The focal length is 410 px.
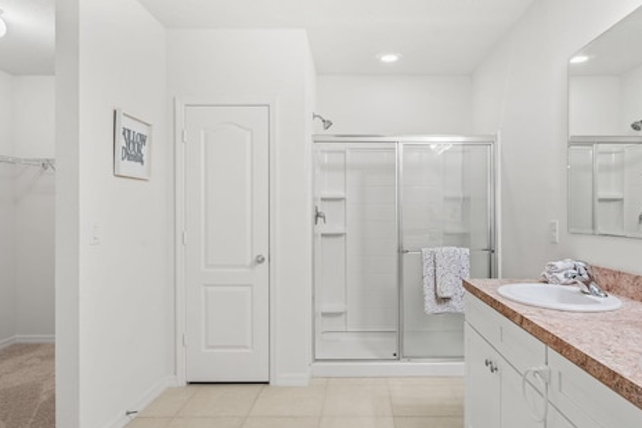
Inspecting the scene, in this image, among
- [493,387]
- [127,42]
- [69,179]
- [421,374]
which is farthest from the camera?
[421,374]

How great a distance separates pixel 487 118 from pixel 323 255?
1.86m

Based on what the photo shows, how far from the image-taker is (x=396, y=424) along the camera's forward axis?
232 cm

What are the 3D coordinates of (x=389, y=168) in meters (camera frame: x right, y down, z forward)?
(0.60, -0.39, 3.45)

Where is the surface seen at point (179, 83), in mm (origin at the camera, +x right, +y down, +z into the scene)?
(-1001, -931, 3040)

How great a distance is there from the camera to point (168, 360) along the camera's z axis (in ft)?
9.84

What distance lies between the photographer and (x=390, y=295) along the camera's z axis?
357 cm

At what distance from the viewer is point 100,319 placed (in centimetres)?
227

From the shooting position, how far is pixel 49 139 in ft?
13.2

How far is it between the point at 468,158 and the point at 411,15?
3.85 ft

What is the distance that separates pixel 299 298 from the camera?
294 centimetres

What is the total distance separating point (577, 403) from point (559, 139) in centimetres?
156

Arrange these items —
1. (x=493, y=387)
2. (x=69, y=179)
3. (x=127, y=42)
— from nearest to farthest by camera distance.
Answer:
1. (x=493, y=387)
2. (x=69, y=179)
3. (x=127, y=42)

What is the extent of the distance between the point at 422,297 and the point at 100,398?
227 centimetres

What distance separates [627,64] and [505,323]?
3.81 feet

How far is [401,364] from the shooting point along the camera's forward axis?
3058 millimetres

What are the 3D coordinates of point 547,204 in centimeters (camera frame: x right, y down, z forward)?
(132, -6, 224)

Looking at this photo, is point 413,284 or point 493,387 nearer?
point 493,387

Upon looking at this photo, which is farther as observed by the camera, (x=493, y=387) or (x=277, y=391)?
(x=277, y=391)

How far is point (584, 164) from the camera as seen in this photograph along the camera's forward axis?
184 cm

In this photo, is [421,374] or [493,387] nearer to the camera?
[493,387]

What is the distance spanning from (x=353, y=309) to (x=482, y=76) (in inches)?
92.8

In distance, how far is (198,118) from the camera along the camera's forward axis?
3.02 m
